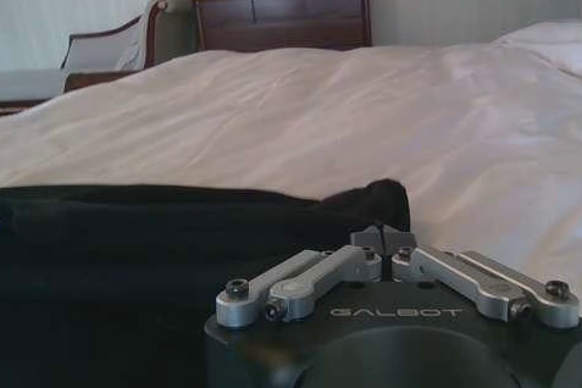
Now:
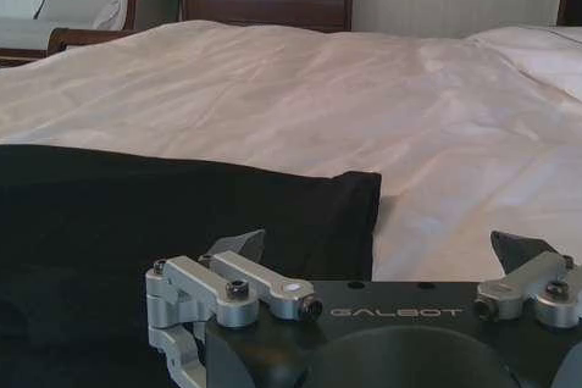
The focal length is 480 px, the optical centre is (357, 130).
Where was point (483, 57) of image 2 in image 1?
[517, 58]
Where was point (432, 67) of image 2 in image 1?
[460, 73]
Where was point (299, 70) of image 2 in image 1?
[313, 91]
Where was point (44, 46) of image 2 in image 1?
hidden
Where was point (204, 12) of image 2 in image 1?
[221, 44]
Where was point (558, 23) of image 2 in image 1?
out of view
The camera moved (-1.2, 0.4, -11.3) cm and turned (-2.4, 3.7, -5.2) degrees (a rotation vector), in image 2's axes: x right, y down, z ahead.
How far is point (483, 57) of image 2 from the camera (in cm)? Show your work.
Match in image 1: (517, 58)
Lens distortion: small
Without the rotation = (517, 58) rotated by (2.4, -3.7, 5.2) degrees = (491, 52)
Parallax in x = 491 - 483 = 8 px, too small to triangulate
Depth by eye ≈ 122.0 cm
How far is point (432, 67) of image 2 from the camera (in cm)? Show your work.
Match in image 1: (460, 73)
Lens distortion: small
Without the rotation = (460, 73) rotated by (2.4, -3.7, 5.2) degrees = (434, 61)
Parallax in y = 61 - 67 = -6 px, too small to triangulate
Depth by eye ≈ 112.9 cm
